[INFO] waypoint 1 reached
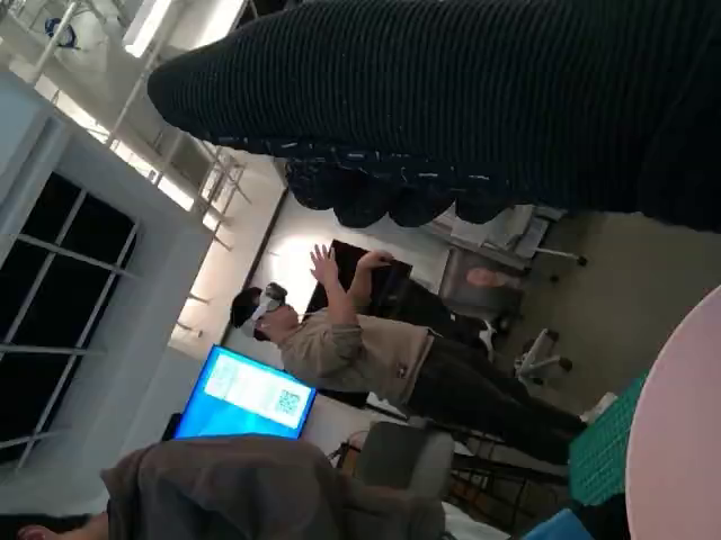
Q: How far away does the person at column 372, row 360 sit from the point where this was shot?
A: 139.3 centimeters
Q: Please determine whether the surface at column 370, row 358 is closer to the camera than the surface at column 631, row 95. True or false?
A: false
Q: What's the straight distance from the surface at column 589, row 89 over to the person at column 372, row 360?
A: 136.5 centimeters
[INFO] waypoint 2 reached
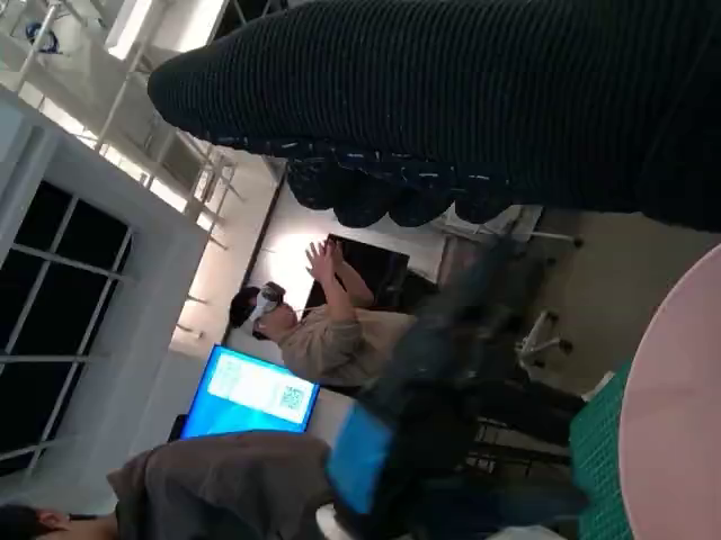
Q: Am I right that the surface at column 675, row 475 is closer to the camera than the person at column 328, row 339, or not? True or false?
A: true
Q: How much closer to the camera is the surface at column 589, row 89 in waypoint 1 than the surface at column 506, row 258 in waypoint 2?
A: 14.9 centimeters
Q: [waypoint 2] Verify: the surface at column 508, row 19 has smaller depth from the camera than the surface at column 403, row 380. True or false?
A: true
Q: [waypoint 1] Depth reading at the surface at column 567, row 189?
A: 7.1 centimeters
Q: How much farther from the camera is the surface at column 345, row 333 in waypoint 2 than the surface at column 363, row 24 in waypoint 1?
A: 129.2 centimeters
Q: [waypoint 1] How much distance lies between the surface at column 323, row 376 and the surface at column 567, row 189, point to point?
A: 139.6 centimeters
